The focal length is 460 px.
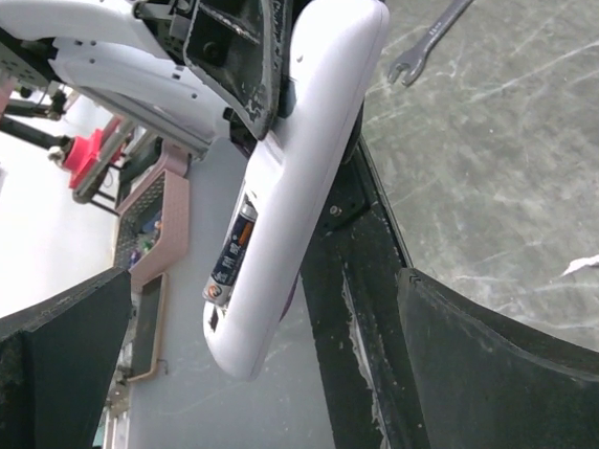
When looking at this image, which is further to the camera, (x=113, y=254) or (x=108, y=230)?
(x=108, y=230)

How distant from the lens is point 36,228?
2.751 m

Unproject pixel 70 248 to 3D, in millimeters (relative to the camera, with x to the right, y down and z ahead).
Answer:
(-1463, 153, 2829)

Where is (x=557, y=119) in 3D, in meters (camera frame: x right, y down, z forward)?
(0.209, -0.085, 0.376)

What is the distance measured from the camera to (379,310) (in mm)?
427

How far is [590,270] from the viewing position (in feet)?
1.040

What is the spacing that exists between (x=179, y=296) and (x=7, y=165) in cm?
279.8

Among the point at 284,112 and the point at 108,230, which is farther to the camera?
the point at 108,230

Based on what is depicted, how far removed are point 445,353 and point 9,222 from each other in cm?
314.2

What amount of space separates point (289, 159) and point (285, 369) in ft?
1.249

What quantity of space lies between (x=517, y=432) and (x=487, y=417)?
1.1 cm

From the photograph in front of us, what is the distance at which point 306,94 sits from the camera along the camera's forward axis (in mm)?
135

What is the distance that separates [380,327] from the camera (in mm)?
419

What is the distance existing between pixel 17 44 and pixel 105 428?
57.6 cm

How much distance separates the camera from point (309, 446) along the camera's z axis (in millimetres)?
421

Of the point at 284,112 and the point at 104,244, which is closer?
the point at 284,112

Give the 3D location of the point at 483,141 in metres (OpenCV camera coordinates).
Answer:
(0.167, -0.075, 0.419)

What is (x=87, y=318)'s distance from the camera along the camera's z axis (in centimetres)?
11.1

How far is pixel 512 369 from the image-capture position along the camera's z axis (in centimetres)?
7.6

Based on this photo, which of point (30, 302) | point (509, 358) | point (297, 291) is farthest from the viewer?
point (30, 302)

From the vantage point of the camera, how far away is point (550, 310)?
32.5cm

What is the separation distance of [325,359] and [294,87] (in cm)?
35.2

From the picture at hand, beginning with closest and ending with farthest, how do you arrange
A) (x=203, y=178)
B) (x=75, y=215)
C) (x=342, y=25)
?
(x=342, y=25) → (x=203, y=178) → (x=75, y=215)
